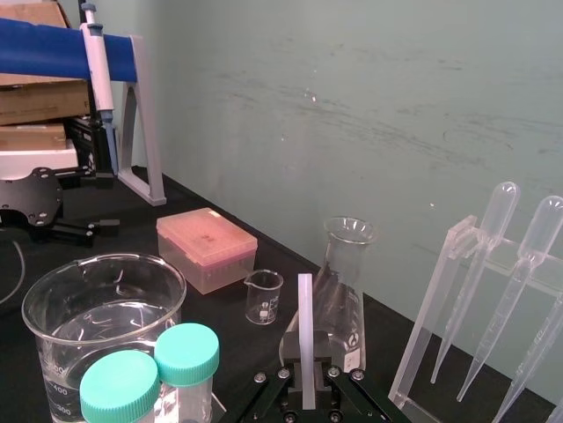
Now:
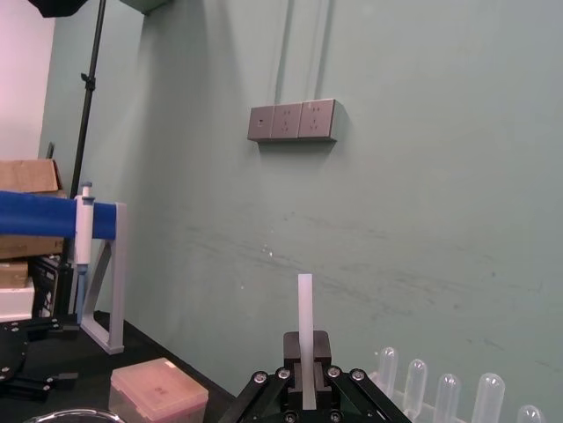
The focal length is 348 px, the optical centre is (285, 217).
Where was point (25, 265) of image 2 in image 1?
[61, 127]
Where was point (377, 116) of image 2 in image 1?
out of view
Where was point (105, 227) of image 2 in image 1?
[123, 68]
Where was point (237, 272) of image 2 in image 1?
[276, 123]
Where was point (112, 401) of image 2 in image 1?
[161, 248]
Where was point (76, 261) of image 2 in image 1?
[99, 107]
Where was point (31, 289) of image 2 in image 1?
[72, 150]
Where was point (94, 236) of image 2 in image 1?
[112, 78]
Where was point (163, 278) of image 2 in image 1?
[197, 134]
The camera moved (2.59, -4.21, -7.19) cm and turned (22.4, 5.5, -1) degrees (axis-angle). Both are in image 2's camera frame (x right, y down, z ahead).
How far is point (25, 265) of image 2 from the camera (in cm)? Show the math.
Same point in image 1: (61, 127)
Lens distortion: small
Corrected for the turn = (61, 127) rotated by (-22.4, -5.5, 1) degrees = (18, 260)
Disparity in x = 18 - 25 = -7 px, too small to triangulate
Estimated depth ≈ 157.0 cm
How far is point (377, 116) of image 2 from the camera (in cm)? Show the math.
Same point in image 1: out of view, so can't triangulate
Estimated depth ≈ 73.5 cm
